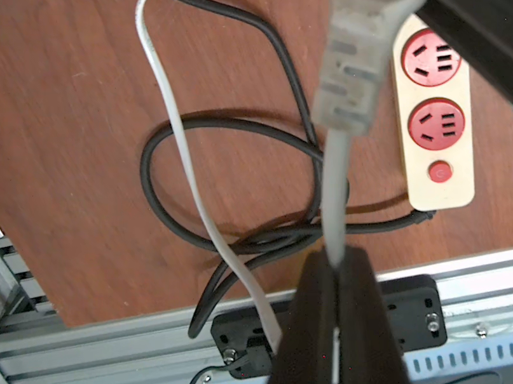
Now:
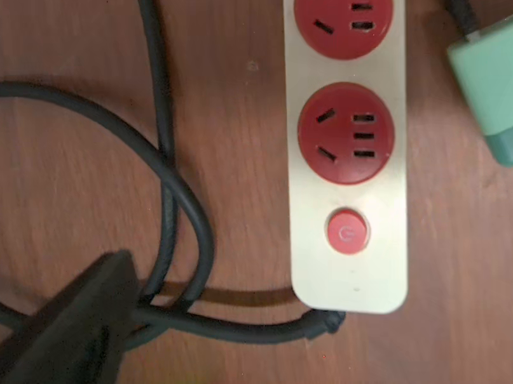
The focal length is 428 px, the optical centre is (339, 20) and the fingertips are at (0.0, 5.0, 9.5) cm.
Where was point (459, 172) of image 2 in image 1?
[499, 129]
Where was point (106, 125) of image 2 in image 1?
[266, 134]
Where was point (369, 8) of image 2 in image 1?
[448, 58]
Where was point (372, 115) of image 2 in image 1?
[453, 113]
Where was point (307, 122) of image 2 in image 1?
[413, 122]
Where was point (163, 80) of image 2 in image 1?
[302, 100]
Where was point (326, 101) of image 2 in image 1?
[424, 109]
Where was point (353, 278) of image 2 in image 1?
[444, 193]
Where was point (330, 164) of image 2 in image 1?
[429, 141]
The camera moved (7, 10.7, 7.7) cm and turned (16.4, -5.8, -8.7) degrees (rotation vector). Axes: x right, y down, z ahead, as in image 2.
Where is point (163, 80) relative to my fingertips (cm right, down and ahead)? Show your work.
In image 1: (302, 100)
Lens distortion: small
Without the rotation = (302, 100) rotated by (-16.4, 5.8, 8.7) degrees = (321, 233)
Parallax in x = 321 - 163 = 158 px
Pixels from centre = 321 - 339 = -18 px
Depth = (focal length * move right - pixels from centre * move ahead) / parallax = (428 * 7 - (-18) * 7.7) / 158 = (2996 - (-138.6)) / 158 = 3134.6 / 158 = 19.8 cm
Right of the camera ~ -8.2 cm
Down from the camera ~ 2.6 cm
Offset = (right, down, depth) - fingertips = (-8.2, 2.6, 19.8) - (0.0, 5.0, 9.5) = (-8.2, -2.4, 10.3) cm
Would the fingertips close on that exact spot? no
